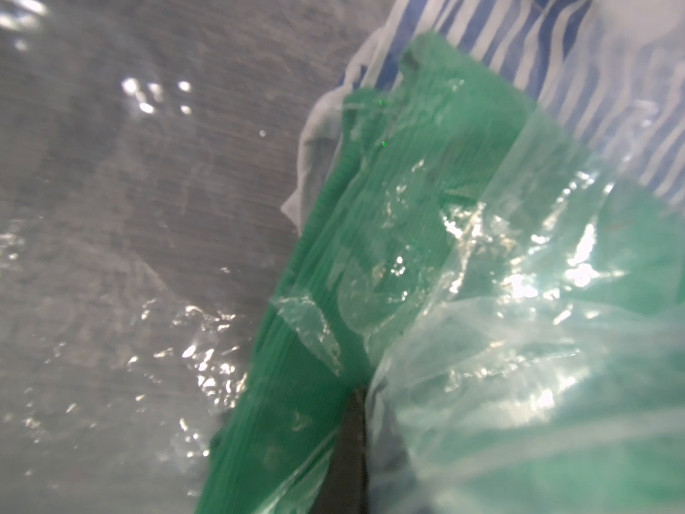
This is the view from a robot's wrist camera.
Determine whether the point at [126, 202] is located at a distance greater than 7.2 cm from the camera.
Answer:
Yes.
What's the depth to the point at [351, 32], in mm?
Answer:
Roughly 90 mm.
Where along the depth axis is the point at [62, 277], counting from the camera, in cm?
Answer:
It's 9.2 cm away.
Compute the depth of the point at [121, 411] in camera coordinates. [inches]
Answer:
Maybe 4.0 in.
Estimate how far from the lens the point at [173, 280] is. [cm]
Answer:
Depth: 9.8 cm.
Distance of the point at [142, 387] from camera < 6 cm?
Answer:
No.
